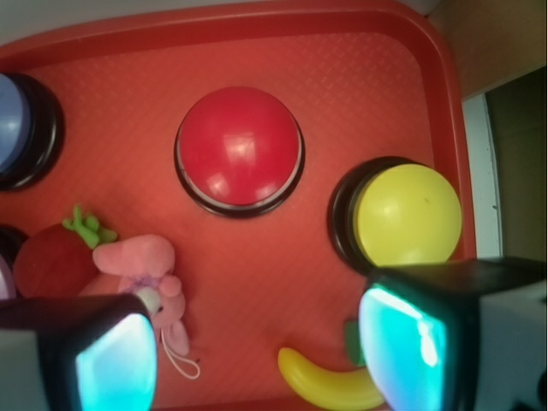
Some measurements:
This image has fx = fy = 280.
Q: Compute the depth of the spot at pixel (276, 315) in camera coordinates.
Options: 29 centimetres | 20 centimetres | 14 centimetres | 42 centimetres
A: 20 centimetres
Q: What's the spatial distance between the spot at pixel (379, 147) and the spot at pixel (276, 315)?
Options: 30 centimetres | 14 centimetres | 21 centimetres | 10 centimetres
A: 14 centimetres
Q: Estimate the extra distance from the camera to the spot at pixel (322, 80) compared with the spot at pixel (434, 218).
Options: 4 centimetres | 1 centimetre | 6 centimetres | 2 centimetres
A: 4 centimetres
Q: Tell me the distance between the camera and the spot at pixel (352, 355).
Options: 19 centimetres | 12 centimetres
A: 19 centimetres
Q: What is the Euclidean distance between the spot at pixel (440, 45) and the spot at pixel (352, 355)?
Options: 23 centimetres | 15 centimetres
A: 23 centimetres
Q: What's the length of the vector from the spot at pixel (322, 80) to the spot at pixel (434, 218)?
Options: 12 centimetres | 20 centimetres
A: 12 centimetres
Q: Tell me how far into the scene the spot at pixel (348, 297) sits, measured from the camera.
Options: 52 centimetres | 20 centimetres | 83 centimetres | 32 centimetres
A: 20 centimetres
